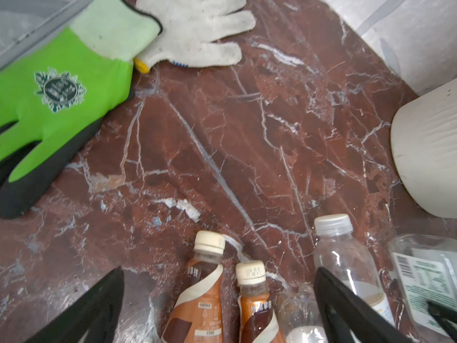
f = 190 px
So that the arms' paths don't cross, which object should the left-hand arm in the image handle, the green glove at (20, 125) or the white glove at (197, 22)?
The green glove
If this photo were flipped top-to-bottom, would the green glove at (20, 125) be to the left or right of the white glove at (197, 22)?
Left
In a Cartesian frame with y pointing up over the image, would subtracting the y of the white glove at (197, 22) from the y of the brown-labelled plastic bottle at (195, 324) give a positive or negative number?
Negative
Scanning this photo from top to bottom, which of the white glove at (197, 22) or the green glove at (20, 125) do you reach last?
The green glove
